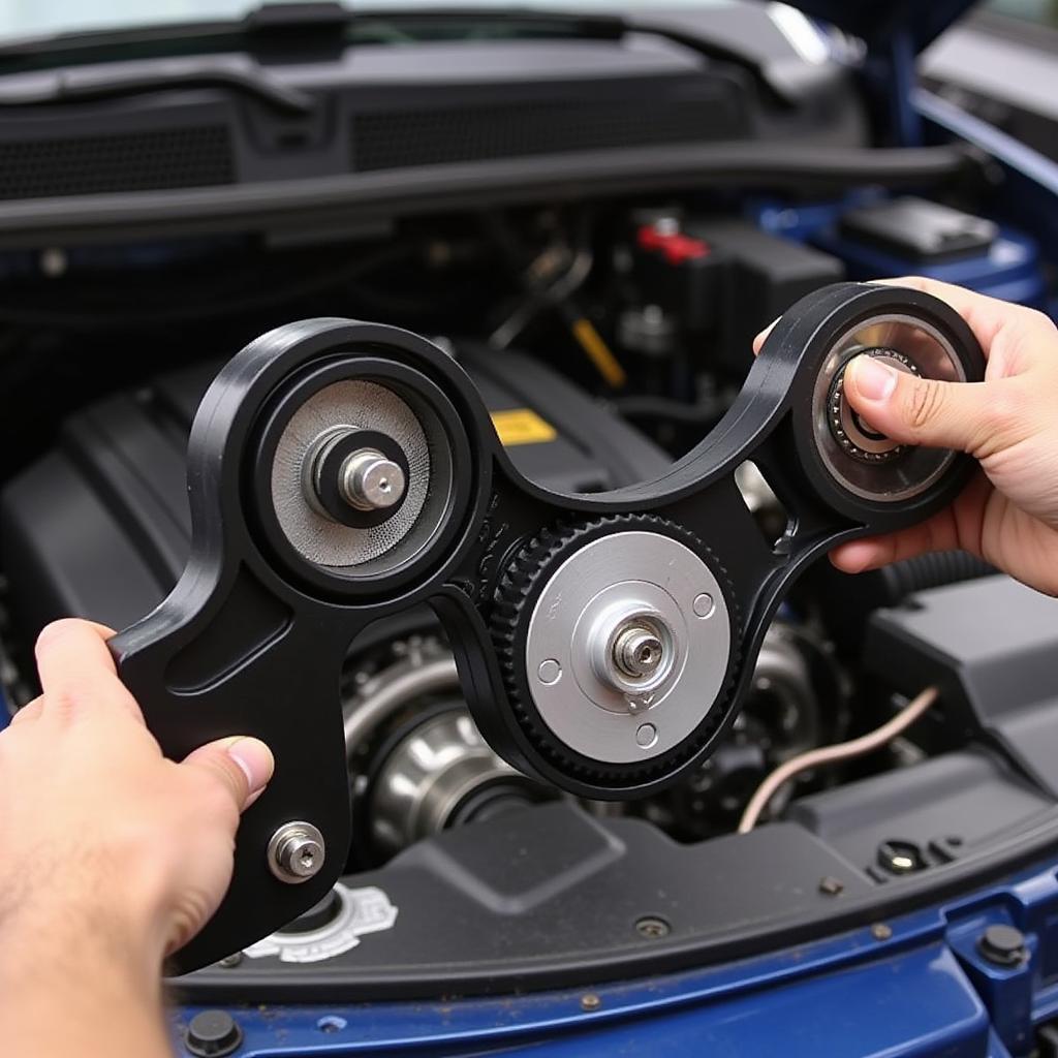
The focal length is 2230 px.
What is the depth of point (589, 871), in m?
0.922
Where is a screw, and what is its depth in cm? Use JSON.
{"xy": [296, 851], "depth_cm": 75.9}
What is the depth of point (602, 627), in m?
0.789
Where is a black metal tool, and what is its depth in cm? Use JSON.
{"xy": [498, 563], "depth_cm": 78.8}
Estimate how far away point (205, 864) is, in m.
0.696
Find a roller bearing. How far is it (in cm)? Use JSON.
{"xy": [851, 421], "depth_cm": 82.6}
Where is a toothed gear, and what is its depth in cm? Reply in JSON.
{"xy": [517, 632], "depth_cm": 77.9}
